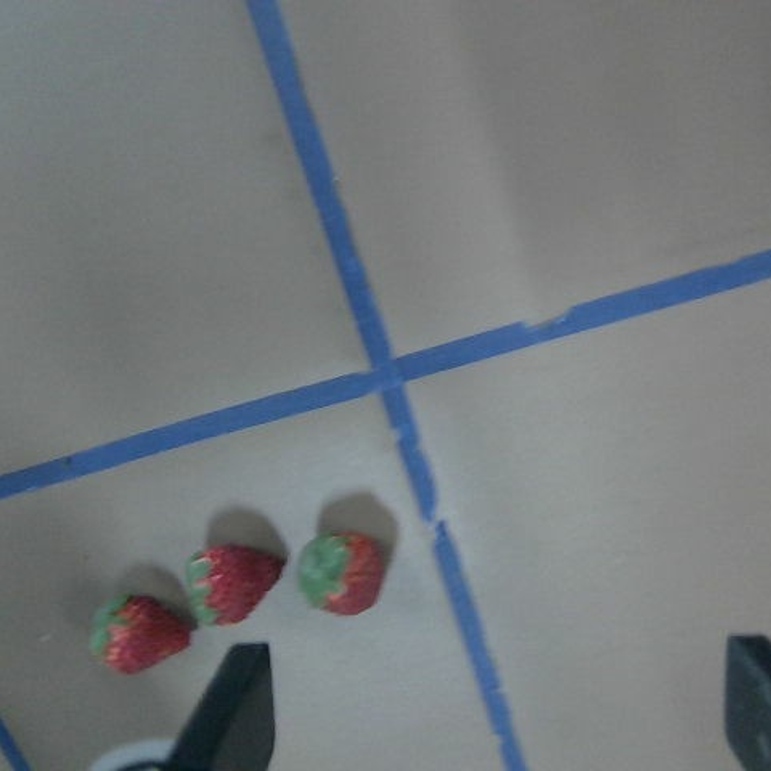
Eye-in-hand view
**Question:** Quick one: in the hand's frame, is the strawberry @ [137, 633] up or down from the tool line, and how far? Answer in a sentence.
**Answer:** In the end effector's frame, the vertical correction needed to align with the strawberry @ [137, 633] is 5.5 cm down.

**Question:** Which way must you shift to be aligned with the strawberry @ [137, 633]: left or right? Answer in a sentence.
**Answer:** Relative to my fingers, the strawberry @ [137, 633] is on my left.

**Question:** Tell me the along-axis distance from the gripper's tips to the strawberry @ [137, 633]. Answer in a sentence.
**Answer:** Depth-wise, along the approach, the strawberry @ [137, 633] lies in front of the fingers by 13.3 cm.

